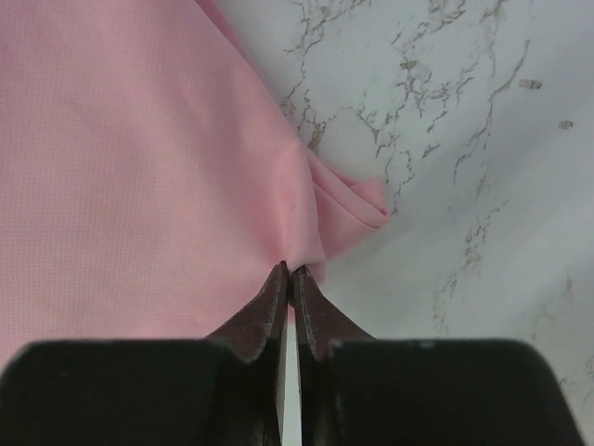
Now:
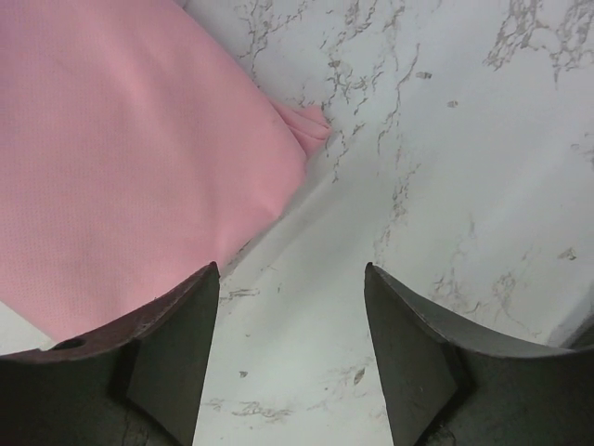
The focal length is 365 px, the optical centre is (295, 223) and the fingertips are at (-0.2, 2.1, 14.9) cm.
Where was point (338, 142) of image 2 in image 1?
[402, 166]
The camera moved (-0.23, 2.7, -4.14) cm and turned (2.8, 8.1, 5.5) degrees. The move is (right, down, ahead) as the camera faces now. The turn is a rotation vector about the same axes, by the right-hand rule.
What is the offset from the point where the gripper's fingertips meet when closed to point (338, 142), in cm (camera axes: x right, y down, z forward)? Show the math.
Match in image 1: (402, 166)
Lens distortion: small
Without the rotation = (402, 166) rotated by (-2.8, -8.1, -5.5) degrees = (343, 178)
Disparity in y = 178 - 142 = 36 px
Pixels from centre = 178 - 223 = -45 px
Depth = (focal length * move down - pixels from centre * move ahead) / disparity = (365 * 2.7 - (-45) * (-4.14)) / 36 = (985.5 - 186.3) / 36 = 799.2 / 36 = 22.2 cm
Right of the camera = (x - centre x) * depth / focal length = (338 - 295) * 22.2 / 365 = 2.6 cm
Down from the camera = (y - centre y) * depth / focal length = (142 - 223) * 22.2 / 365 = -4.9 cm
Offset = (right, down, depth) - fingertips = (2.6, -4.9, 22.2) - (-0.2, 2.1, 14.9) = (2.8, -7.0, 7.3) cm
Between the fingers? no
